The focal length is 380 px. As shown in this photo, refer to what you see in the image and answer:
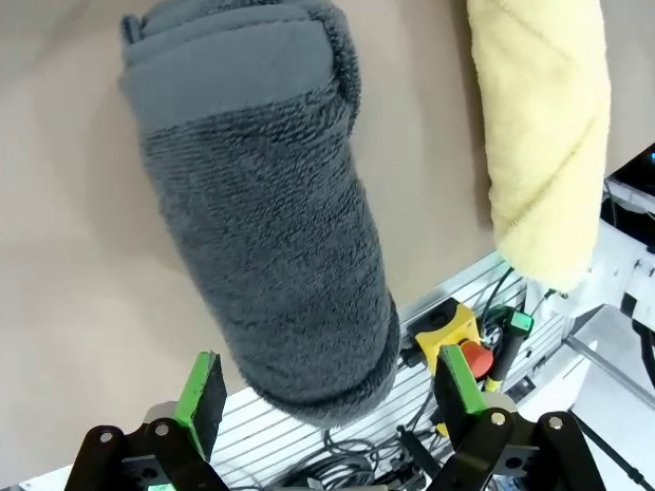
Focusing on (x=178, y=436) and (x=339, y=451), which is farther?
(x=339, y=451)

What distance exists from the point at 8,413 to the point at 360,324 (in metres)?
0.224

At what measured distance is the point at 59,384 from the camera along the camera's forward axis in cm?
17.3

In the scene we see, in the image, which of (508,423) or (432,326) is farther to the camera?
(432,326)

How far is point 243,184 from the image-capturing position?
10.7cm

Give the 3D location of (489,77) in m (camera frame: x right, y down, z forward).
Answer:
(0.091, -0.094, 0.188)

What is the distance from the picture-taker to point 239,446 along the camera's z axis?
455 millimetres

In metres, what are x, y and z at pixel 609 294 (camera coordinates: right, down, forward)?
(0.438, 0.073, 0.480)

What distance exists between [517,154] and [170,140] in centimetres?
18.2

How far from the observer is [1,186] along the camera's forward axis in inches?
4.99

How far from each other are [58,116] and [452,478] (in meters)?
0.188

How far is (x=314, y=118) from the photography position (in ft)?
0.351

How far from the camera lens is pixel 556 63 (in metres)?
0.154

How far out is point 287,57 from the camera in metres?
0.093

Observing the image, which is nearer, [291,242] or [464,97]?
[291,242]

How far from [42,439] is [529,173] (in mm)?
347

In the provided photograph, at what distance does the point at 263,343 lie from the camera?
0.148 meters

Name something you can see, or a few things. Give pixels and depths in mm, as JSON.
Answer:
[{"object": "yellow towel", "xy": [541, 130], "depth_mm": 178}, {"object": "grey towel", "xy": [266, 204], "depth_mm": 113}]
